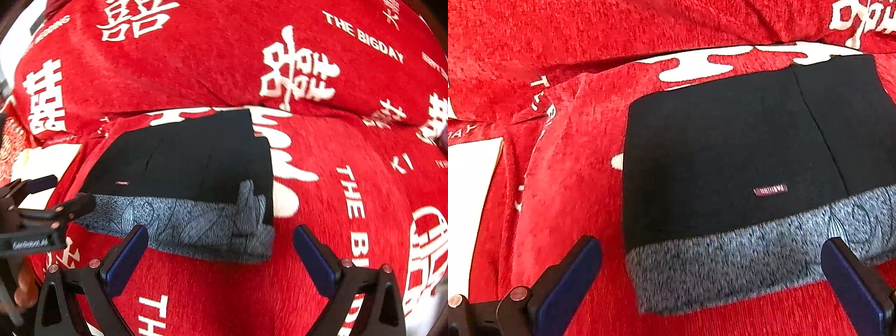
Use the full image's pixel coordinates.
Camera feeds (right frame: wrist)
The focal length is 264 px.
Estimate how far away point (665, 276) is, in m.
0.141
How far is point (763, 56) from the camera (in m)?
0.372
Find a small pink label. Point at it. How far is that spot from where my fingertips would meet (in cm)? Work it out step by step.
Where the fingertips would meet: pixel (708, 228), depth ≈ 13.1 cm
Small pink label: pixel (770, 191), depth ≈ 16.9 cm
Ahead = object depth - fingertip depth = 16.9 - 13.1 = 3.8 cm
Right of the fingertips ≈ 4.0 cm
Down from the fingertips ≈ -1.5 cm
Straight-line distance = sqrt(ahead^2 + right^2 + down^2) = sqrt(3.8^2 + 4.0^2 + (-1.5)^2) = 5.7 cm
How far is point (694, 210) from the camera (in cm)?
16.4
